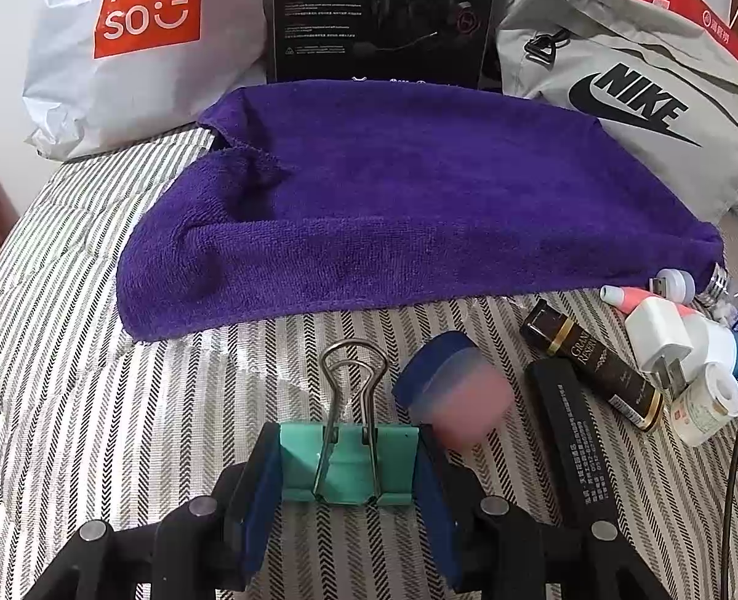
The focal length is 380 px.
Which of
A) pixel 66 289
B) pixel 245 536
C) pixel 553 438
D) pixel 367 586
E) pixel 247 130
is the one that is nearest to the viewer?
pixel 245 536

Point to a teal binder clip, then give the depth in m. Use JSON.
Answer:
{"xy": [351, 469], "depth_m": 0.103}

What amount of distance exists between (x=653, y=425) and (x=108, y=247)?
0.962ft

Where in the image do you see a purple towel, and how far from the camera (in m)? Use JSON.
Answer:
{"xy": [403, 201], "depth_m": 0.209}

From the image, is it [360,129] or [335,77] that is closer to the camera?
[360,129]

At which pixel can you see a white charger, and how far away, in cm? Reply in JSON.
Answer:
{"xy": [661, 336], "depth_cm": 13.5}

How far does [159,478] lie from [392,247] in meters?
0.120

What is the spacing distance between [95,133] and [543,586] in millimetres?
385

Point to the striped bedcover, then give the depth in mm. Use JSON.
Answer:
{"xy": [108, 435], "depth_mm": 111}

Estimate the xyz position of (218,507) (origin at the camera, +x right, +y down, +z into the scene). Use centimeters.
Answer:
(-3.2, 4.4, 6.8)

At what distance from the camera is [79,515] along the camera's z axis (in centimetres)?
8.8

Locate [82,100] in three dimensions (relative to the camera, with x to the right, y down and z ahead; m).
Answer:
(-0.231, -0.175, 0.214)

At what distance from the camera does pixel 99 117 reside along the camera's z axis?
23.2cm

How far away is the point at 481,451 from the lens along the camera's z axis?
0.398 ft

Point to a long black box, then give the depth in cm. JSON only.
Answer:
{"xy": [575, 441], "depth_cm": 11.4}

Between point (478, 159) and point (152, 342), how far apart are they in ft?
0.789

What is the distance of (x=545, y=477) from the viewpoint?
0.115 meters

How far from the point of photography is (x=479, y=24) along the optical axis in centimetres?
29.4

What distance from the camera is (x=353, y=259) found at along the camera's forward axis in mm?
144

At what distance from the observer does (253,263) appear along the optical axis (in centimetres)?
13.9

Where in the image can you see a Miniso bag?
[138, 28]

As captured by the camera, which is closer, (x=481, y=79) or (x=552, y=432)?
(x=552, y=432)

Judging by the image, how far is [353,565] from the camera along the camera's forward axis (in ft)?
0.305
